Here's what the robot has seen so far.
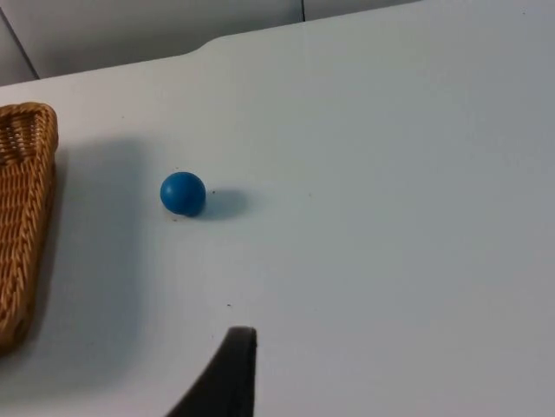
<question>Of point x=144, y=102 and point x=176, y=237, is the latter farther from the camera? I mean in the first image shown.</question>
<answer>No</answer>
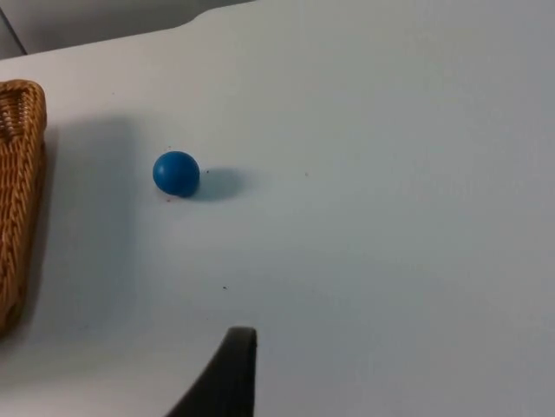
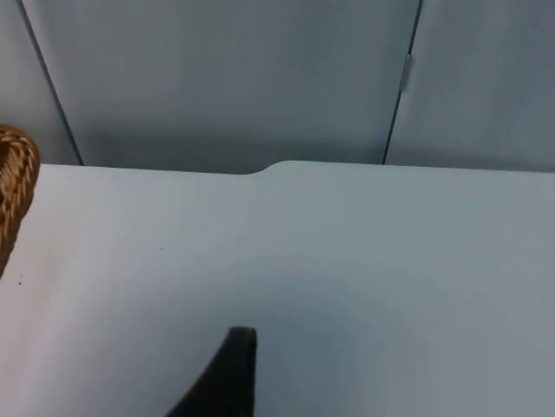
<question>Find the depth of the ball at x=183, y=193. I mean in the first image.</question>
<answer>0.491 meters</answer>
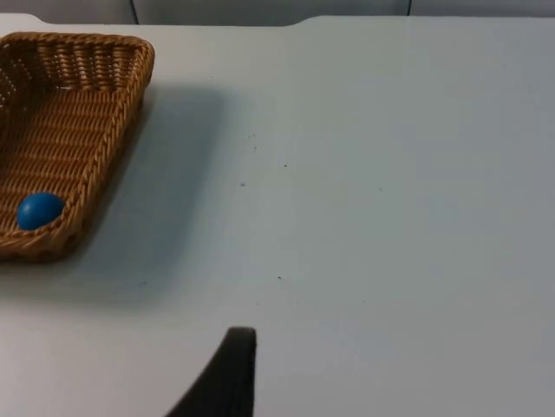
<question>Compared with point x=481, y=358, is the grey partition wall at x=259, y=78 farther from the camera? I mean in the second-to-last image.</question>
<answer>Yes</answer>
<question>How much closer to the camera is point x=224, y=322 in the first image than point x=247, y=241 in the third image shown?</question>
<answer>0.126 meters</answer>
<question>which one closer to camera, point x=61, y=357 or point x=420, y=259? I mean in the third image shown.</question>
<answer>Point x=61, y=357</answer>
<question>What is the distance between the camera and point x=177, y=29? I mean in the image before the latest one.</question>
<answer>0.541 meters</answer>
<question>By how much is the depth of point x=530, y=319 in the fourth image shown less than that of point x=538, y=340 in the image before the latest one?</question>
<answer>0.077 meters</answer>
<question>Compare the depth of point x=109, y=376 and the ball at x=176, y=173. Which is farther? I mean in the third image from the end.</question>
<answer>The ball at x=176, y=173</answer>
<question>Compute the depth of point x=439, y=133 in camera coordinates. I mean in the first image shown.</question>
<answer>0.553 meters</answer>
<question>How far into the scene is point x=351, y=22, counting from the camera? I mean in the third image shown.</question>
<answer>0.520 meters</answer>
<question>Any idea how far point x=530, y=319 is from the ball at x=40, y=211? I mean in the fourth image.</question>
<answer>0.405 meters</answer>
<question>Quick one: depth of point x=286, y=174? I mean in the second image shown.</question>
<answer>0.513 meters</answer>
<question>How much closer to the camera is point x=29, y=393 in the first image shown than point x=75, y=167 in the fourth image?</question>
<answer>0.117 meters</answer>
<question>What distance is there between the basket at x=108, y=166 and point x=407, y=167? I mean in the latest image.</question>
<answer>0.287 meters</answer>
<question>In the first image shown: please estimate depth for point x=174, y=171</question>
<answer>0.569 meters</answer>
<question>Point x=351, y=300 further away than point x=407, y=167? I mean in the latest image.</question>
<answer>No</answer>
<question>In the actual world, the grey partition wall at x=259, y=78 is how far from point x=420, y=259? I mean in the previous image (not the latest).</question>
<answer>0.260 meters</answer>
